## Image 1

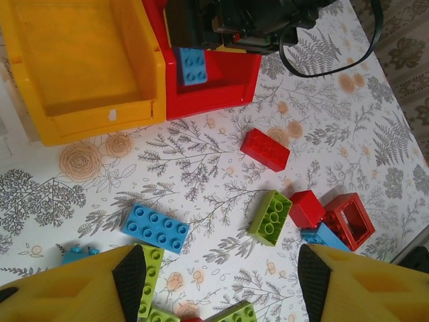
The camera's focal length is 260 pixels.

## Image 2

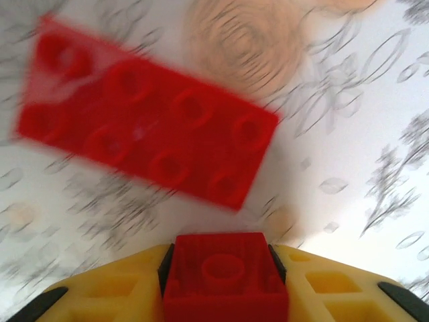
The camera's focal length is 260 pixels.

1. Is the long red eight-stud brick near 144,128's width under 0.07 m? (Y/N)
Y
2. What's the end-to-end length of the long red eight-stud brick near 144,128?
0.062 m
